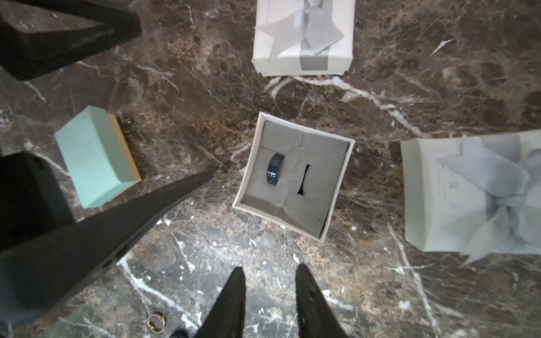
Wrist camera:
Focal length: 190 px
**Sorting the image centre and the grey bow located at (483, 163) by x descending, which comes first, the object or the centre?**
the object

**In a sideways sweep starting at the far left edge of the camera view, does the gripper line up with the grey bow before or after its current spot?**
after

